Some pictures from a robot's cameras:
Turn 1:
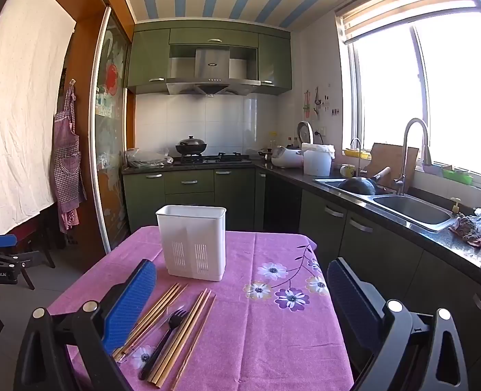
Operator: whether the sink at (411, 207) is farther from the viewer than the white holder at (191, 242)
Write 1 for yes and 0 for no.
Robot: 1
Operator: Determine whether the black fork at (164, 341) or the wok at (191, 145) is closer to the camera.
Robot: black fork
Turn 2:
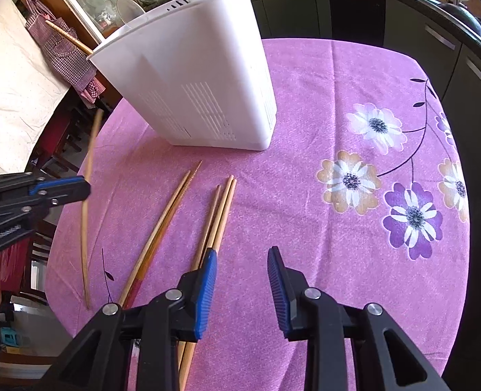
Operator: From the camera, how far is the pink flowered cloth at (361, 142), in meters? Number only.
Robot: 0.19
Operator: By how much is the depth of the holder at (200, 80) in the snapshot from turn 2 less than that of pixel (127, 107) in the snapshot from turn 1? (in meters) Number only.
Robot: 1.72
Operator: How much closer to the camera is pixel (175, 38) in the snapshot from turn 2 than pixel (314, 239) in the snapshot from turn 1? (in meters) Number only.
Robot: 0.99
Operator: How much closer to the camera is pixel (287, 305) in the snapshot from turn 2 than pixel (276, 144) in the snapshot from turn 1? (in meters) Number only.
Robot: 2.43
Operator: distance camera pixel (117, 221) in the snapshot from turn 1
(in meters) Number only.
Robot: 1.61
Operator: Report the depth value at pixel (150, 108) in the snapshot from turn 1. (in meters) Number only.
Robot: 2.12
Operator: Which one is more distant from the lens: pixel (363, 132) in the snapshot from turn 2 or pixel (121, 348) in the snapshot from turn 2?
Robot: pixel (363, 132) in the snapshot from turn 2
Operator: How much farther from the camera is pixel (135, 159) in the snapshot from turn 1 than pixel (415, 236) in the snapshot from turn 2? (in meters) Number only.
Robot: 1.68
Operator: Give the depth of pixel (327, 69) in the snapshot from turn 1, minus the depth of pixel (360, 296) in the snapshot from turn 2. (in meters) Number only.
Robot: 1.43
